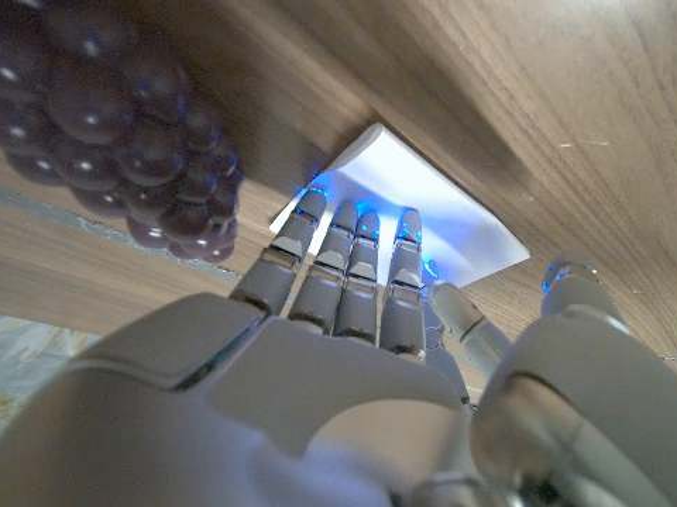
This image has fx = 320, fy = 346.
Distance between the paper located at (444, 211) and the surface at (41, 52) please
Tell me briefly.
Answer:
150 mm
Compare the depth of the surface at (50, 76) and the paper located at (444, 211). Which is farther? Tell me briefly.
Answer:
The paper located at (444, 211), I'd say.
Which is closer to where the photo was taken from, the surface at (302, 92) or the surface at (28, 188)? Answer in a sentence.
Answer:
The surface at (302, 92) is nearer.
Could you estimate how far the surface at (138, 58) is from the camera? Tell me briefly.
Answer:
103 mm from the camera.
